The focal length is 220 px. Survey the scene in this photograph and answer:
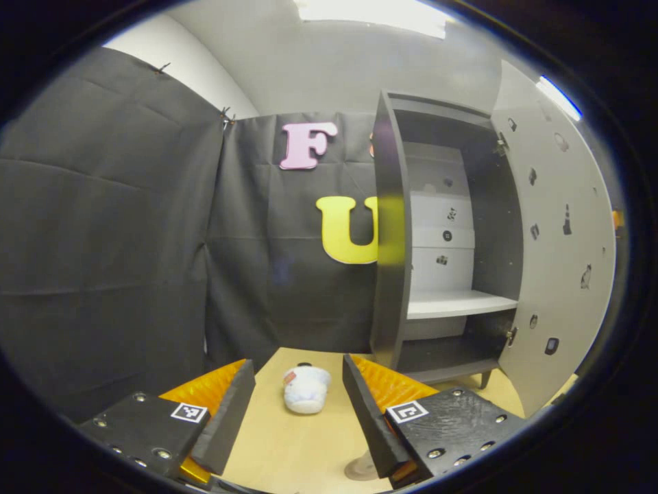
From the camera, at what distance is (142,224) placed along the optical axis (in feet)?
1.89

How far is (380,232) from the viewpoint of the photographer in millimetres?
724

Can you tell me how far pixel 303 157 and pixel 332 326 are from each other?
93.8cm

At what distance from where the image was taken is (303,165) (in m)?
1.02

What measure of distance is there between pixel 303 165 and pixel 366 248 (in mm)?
551

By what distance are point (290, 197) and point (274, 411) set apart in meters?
0.96

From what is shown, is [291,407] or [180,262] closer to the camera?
[291,407]

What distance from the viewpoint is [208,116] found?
0.91m

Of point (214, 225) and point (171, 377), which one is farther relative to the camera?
point (214, 225)

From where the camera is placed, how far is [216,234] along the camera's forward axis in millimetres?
956

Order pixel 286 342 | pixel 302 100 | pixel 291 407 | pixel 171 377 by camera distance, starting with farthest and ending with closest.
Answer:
pixel 302 100, pixel 286 342, pixel 171 377, pixel 291 407

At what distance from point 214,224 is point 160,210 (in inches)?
12.20

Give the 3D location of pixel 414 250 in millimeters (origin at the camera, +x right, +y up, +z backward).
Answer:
(307, -12, -747)

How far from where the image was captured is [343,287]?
928mm

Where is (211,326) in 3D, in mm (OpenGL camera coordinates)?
(-587, -465, -936)

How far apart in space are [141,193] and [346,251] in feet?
2.87

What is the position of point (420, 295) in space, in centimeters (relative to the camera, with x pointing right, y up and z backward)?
(29.6, -17.1, -64.3)

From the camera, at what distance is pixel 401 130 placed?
2.171 feet

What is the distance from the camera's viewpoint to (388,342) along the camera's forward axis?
48.4cm

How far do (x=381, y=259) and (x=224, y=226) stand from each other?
0.74 metres

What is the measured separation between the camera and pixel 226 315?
0.93 meters

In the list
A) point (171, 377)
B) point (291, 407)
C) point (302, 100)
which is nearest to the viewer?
point (291, 407)

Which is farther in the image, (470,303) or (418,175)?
(418,175)
